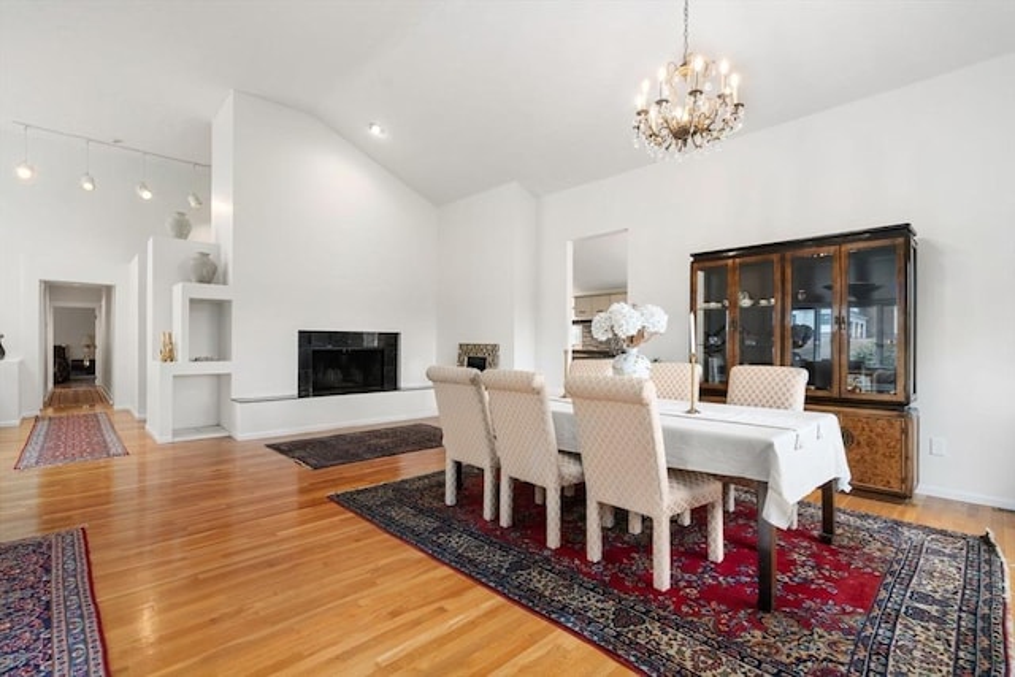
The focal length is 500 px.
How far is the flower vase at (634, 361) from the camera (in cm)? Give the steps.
Opposite edges: (612, 363), (651, 363)
Physical size ≈ 23.5 cm
Apparent size = 651 - 612 = 39 px
Distance from the camera = focal length × physical size / apparent size = 500 × 23.5 / 39 = 301.3 cm
